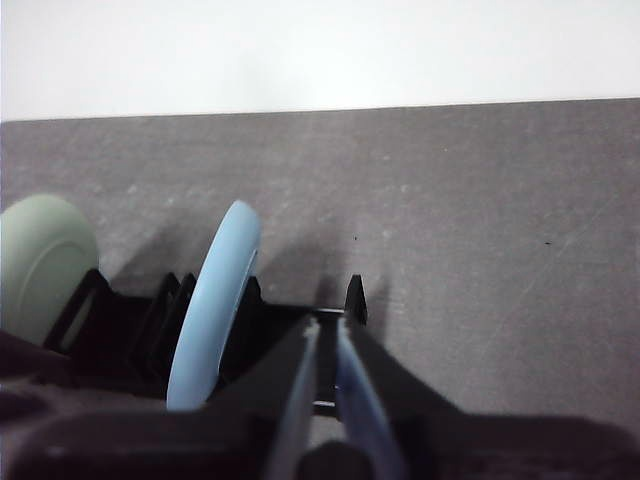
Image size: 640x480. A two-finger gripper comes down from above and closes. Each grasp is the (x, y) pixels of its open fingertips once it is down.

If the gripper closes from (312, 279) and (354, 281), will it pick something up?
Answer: No

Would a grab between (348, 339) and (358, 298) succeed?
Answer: No

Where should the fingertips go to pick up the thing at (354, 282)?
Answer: [[341, 303], [372, 307]]

